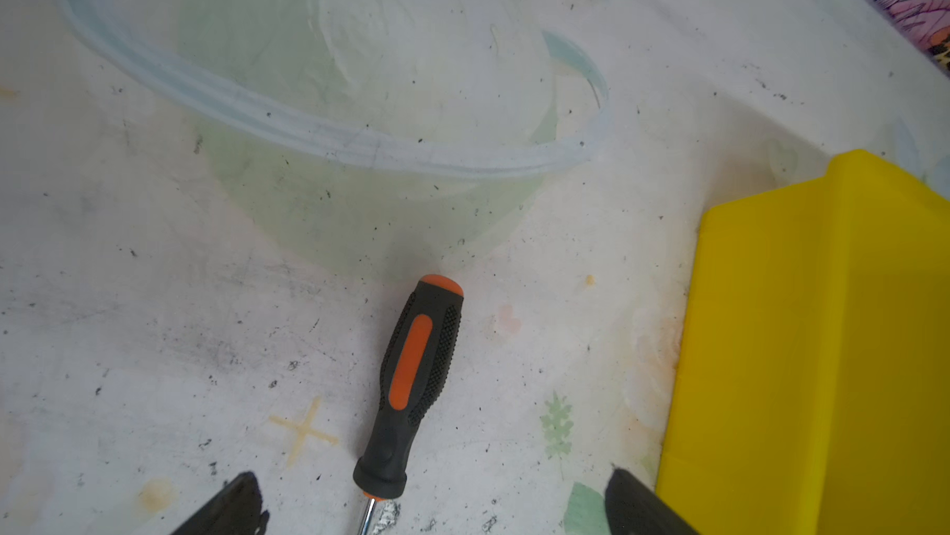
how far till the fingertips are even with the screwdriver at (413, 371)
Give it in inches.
2.5 inches

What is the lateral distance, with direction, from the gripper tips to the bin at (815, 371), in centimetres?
right 17.1 centimetres

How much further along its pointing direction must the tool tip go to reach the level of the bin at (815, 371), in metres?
0.062 metres

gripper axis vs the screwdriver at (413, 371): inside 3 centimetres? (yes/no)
yes

